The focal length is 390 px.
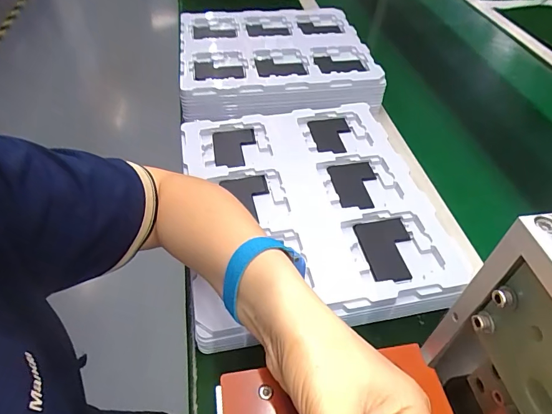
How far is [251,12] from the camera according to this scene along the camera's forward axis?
77.9cm

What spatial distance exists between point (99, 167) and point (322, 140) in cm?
31.2

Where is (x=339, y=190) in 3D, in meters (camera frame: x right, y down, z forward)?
(0.077, -0.020, 0.470)

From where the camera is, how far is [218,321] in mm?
350

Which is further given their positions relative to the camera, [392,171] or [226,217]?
[392,171]

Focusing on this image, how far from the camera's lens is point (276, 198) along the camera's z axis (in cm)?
46.6

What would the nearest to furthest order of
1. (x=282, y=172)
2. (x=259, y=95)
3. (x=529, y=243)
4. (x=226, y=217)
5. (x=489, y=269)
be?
1. (x=529, y=243)
2. (x=489, y=269)
3. (x=226, y=217)
4. (x=282, y=172)
5. (x=259, y=95)

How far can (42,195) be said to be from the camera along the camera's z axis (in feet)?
0.847

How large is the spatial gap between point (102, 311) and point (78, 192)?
60.4cm

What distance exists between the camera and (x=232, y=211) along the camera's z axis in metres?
0.311

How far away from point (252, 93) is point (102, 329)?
57.2 cm

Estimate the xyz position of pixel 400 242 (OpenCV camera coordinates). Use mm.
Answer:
(135, 39, 424)

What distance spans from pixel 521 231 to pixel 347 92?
0.475 metres

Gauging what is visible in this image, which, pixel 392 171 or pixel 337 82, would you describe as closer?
pixel 392 171

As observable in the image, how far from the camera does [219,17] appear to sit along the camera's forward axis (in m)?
0.759

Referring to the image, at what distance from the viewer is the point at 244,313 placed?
0.254 meters

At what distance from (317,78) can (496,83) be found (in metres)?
0.466

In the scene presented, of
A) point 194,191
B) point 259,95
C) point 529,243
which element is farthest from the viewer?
point 259,95

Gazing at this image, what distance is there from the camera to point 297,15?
782mm

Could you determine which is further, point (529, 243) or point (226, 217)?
point (226, 217)

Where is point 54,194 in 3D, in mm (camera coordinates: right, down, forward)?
(-151, -8, 266)

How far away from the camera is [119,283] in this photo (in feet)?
2.610

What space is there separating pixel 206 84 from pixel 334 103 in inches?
7.64
